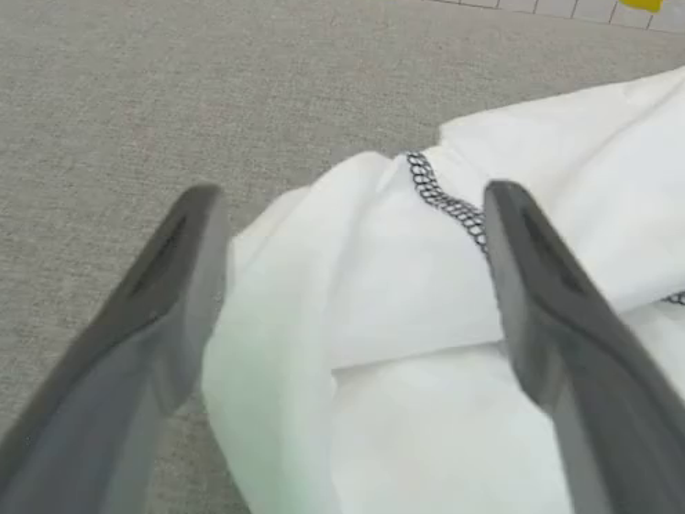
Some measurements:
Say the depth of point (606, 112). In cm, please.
25.4cm
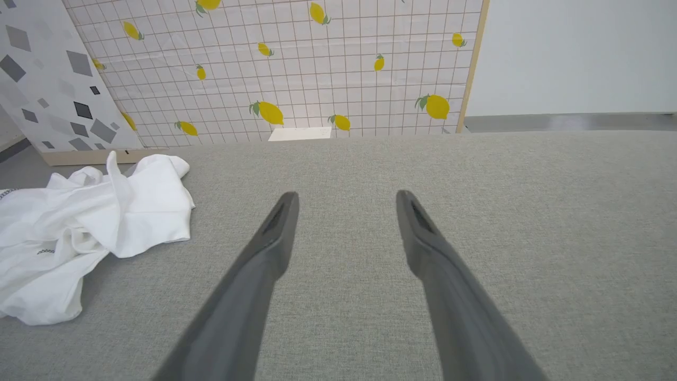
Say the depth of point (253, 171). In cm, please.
38.1cm
